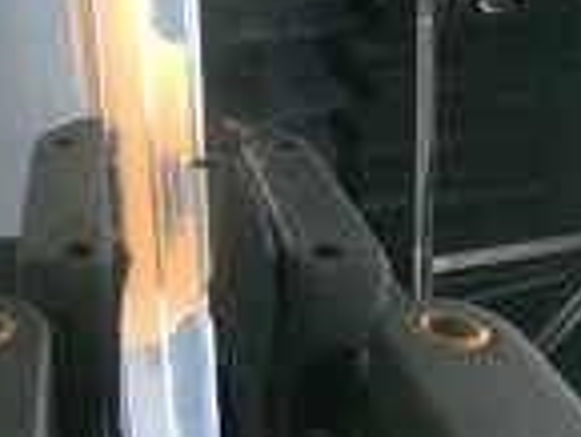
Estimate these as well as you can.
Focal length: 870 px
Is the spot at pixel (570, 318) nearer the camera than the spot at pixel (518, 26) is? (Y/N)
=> Y
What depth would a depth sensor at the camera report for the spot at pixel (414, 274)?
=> 2.35 m
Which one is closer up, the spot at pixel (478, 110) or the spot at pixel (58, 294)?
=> the spot at pixel (58, 294)
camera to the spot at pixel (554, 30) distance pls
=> 2.36 m
